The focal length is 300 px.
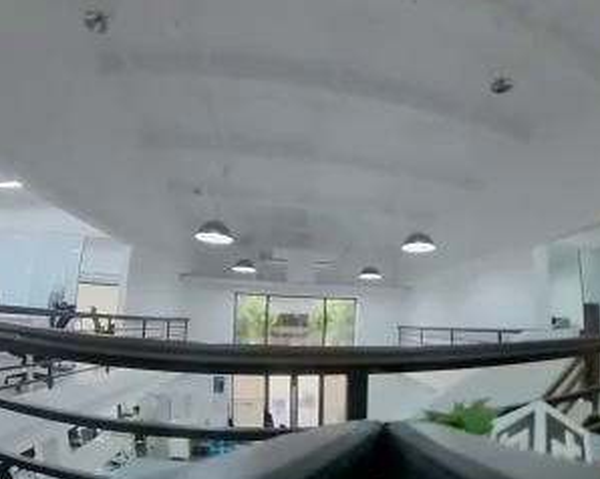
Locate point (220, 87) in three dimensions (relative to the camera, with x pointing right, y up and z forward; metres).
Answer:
(-0.981, 1.785, 3.544)

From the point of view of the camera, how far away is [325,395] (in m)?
7.302

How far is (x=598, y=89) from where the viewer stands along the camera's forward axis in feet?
7.507

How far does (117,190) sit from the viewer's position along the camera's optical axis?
4.555 m

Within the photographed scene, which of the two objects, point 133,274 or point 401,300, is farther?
point 401,300

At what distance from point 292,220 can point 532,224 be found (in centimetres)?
456.7

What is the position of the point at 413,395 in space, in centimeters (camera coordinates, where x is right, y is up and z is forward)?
(228.4, -329.2, 555.3)

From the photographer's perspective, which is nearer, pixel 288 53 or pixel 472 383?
pixel 472 383

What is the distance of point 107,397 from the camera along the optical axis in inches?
146.54

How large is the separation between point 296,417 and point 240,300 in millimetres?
3353

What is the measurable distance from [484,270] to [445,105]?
290.0cm

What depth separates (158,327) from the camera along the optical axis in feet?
21.384

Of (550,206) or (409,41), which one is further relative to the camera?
(550,206)

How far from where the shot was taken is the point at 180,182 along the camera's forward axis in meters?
5.639

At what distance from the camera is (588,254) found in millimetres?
3692

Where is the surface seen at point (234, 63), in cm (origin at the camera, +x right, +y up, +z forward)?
(-76.5, 190.4, 320.5)

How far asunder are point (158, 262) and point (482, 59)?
6554 millimetres

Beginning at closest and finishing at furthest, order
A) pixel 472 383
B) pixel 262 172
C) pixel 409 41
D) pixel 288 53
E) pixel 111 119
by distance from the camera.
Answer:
pixel 472 383 → pixel 409 41 → pixel 288 53 → pixel 111 119 → pixel 262 172

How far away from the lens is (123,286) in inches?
209.80

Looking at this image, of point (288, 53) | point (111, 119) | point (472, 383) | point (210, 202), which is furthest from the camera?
point (210, 202)

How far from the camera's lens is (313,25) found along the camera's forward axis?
264.7cm

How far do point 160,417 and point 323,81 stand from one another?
8.139 meters

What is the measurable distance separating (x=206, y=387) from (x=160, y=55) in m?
7.532
